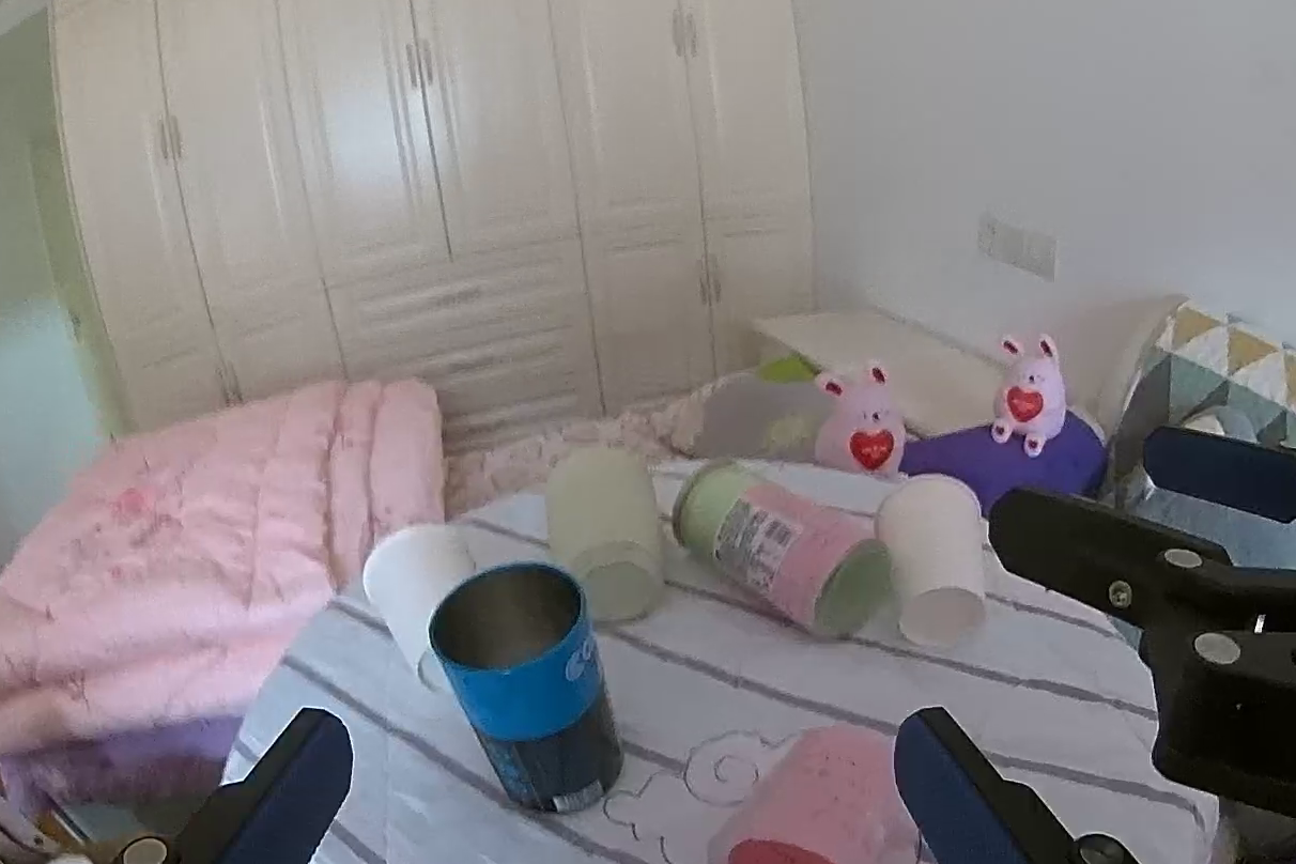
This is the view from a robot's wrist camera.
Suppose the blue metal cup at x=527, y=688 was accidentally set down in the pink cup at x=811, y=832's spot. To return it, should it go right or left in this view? Left.
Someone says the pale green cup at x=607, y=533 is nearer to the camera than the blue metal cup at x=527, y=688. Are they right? No.
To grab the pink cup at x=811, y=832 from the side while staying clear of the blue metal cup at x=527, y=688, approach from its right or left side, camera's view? Right.
